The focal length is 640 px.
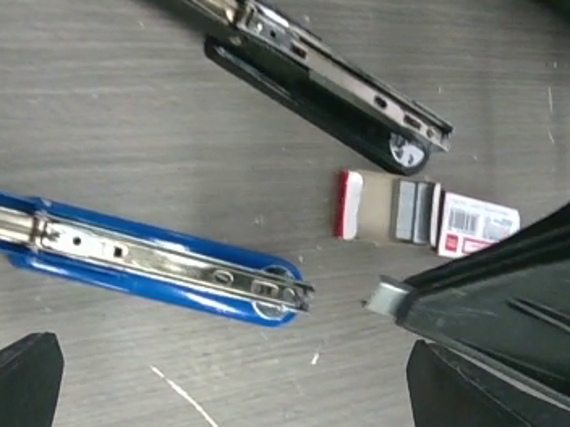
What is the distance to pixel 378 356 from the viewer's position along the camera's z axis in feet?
1.25

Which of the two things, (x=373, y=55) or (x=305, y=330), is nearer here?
(x=305, y=330)

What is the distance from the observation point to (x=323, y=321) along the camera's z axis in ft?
1.18

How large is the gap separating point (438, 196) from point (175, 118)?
17.0cm

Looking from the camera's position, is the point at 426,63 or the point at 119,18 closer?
the point at 119,18

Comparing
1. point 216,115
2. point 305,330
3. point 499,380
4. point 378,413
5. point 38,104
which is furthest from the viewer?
point 378,413

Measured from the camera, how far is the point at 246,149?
0.34m

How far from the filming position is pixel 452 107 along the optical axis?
416 mm

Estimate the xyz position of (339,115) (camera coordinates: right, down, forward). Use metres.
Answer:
(0.029, -0.053, 0.359)

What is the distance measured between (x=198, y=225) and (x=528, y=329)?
6.54 inches

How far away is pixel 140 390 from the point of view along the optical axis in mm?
302

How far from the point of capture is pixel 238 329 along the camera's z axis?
0.33m

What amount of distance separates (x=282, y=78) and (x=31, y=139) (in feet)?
0.42

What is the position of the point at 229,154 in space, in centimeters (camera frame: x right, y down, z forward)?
(-2.9, -3.0, 33.2)

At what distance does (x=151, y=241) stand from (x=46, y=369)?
0.15m

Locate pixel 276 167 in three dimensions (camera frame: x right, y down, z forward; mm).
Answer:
(-5, -24, 347)

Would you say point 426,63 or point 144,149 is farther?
point 426,63

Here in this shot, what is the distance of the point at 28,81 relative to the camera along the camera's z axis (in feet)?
0.92

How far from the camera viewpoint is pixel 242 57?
1.071 ft

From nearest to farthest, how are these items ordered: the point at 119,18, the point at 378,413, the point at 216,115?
the point at 119,18 → the point at 216,115 → the point at 378,413

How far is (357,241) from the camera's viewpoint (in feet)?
1.23

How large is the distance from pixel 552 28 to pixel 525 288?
1.035 ft

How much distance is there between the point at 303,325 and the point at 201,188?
97mm
